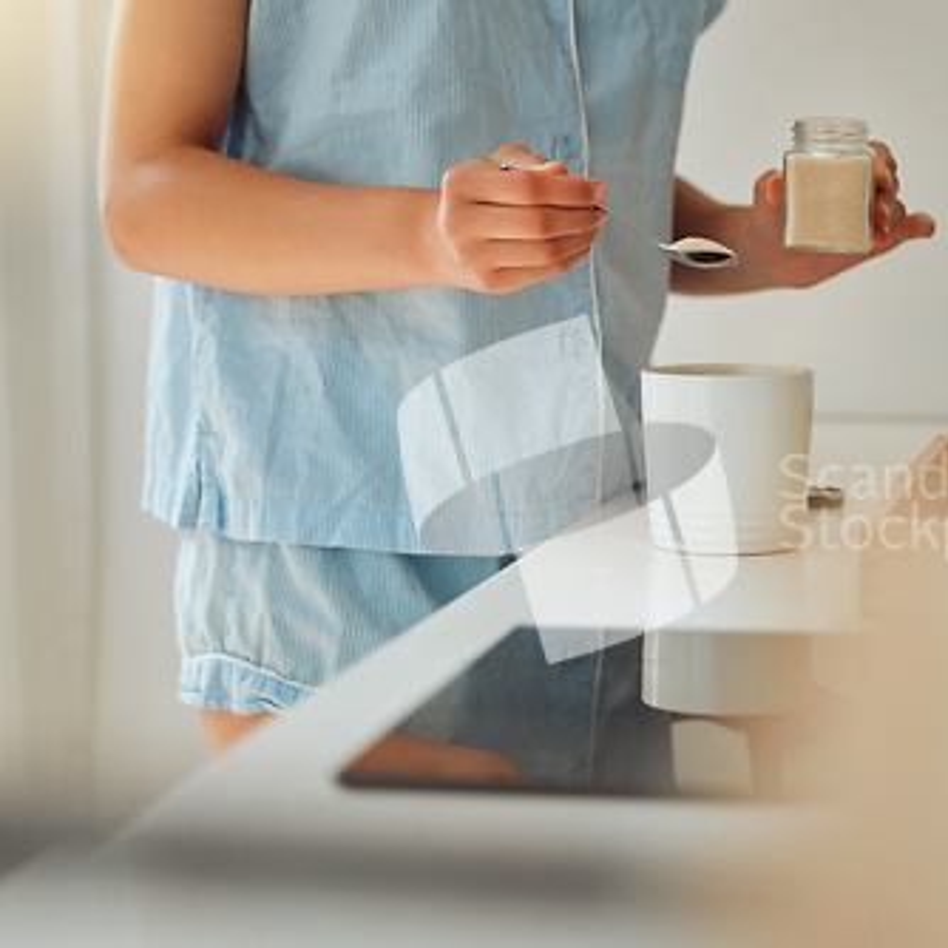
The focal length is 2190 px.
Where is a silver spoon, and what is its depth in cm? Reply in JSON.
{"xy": [679, 248], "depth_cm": 118.6}
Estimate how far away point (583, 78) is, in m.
1.259
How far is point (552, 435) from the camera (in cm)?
128.1
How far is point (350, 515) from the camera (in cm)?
127.6
